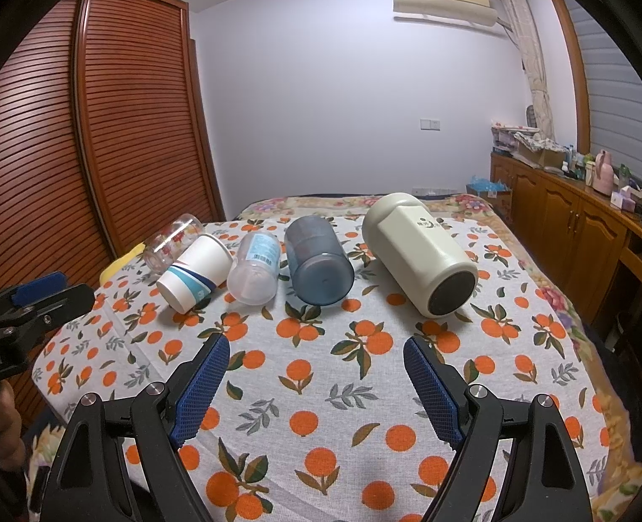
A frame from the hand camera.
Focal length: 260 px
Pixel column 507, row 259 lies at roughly 30 centimeters from the camera.
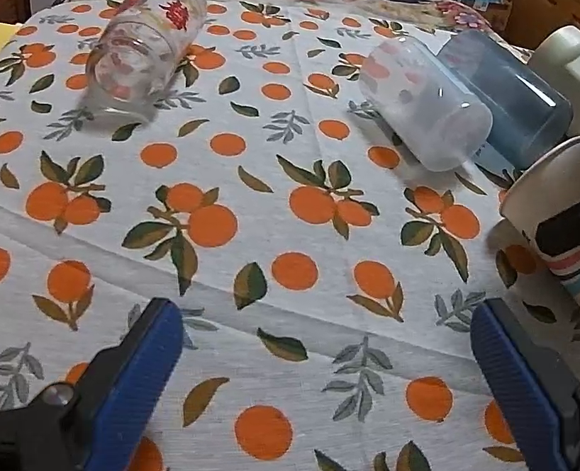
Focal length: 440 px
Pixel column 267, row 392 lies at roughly 16 centimeters from the camera.
